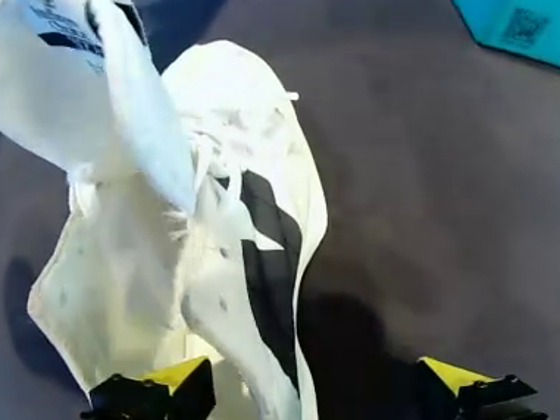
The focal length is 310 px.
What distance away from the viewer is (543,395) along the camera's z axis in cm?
12.5

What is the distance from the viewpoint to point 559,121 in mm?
188

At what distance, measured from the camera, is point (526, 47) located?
201 mm

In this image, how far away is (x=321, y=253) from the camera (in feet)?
0.59

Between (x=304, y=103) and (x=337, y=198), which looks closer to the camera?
(x=337, y=198)

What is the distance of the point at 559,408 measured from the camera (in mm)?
117

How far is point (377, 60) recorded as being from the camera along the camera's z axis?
0.737 feet

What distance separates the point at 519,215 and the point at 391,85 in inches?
5.33

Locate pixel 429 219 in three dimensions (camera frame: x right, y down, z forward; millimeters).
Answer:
(94, 4, 178)

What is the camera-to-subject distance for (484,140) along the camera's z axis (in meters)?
0.19

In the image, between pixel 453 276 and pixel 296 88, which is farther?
pixel 296 88

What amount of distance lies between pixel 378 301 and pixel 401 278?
0.02 m

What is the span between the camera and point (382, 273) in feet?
0.56

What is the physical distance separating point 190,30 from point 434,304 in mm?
324

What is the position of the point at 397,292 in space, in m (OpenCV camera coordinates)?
(0.069, 0.048, 0.167)

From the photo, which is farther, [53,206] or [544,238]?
[53,206]

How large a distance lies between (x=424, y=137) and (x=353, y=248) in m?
0.10

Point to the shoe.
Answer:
[193,256]
